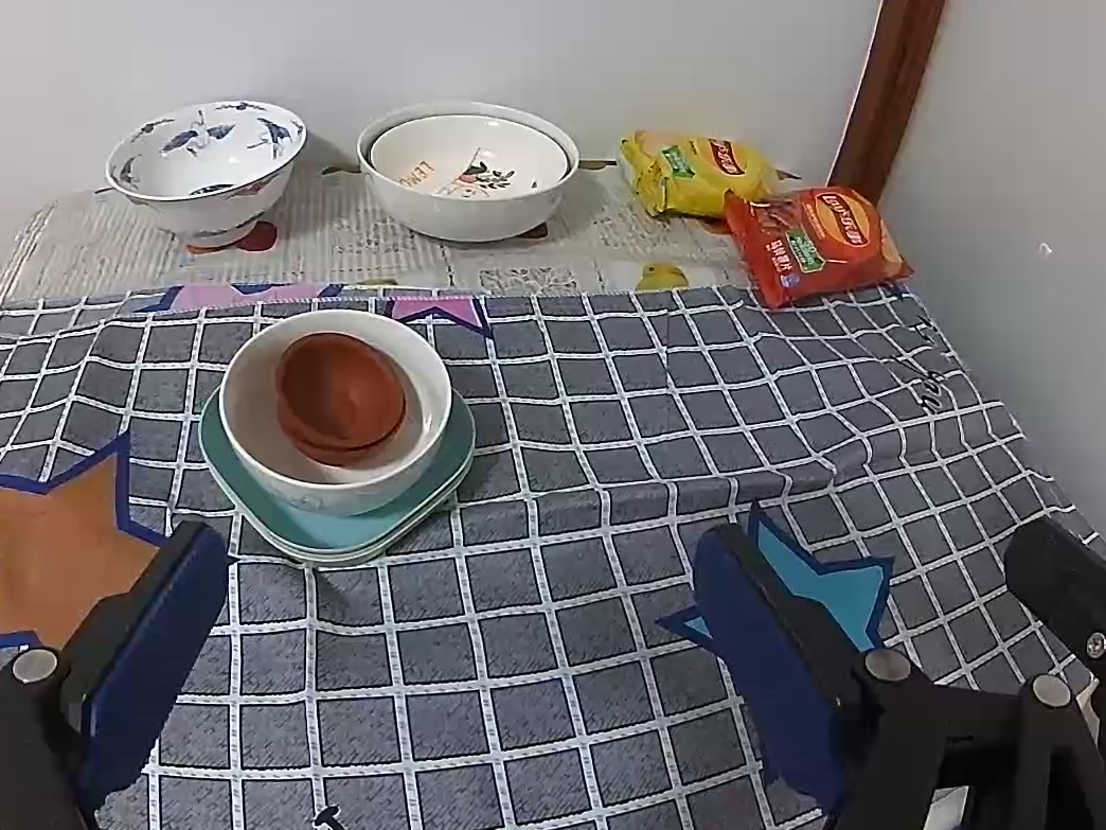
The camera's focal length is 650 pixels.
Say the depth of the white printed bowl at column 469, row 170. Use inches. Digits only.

24.8

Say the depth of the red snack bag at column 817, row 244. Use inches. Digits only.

20.5

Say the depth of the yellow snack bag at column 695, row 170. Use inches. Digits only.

23.6

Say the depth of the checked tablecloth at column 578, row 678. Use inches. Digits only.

11.9

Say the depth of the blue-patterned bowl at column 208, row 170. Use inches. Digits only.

23.1

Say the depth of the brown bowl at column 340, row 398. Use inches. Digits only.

14.1

